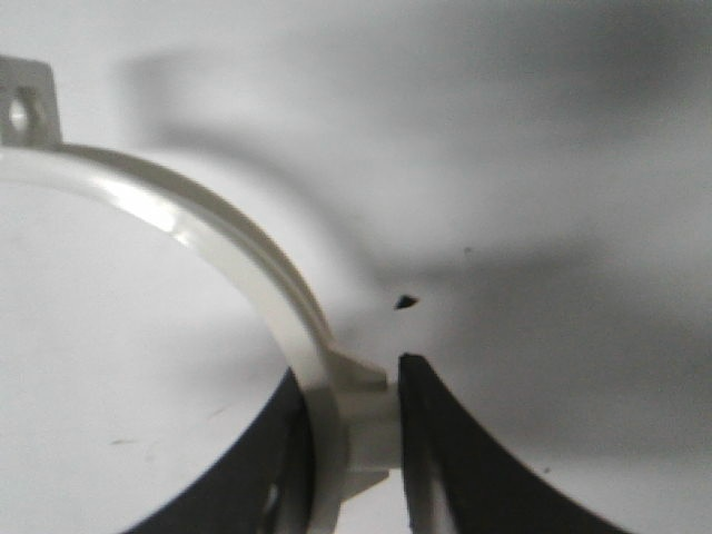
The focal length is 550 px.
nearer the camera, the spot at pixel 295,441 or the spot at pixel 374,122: spot at pixel 295,441
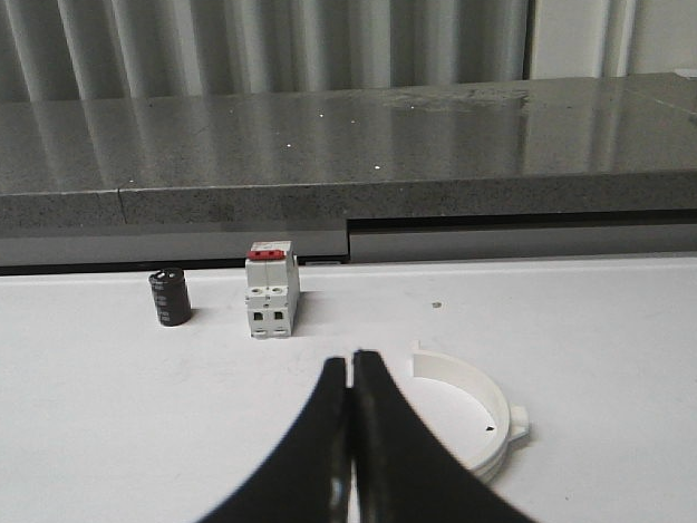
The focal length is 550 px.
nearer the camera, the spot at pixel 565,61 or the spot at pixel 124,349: spot at pixel 124,349
